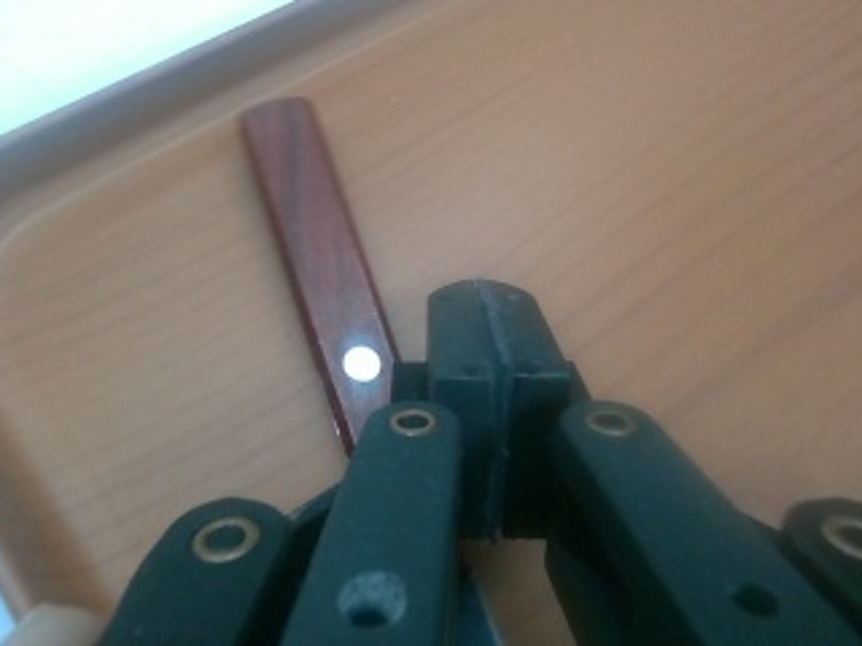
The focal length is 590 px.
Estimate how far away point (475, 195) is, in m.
0.13
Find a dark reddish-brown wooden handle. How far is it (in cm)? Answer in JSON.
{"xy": [305, 203], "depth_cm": 10.9}
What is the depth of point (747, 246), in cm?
13.6
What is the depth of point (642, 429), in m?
0.07
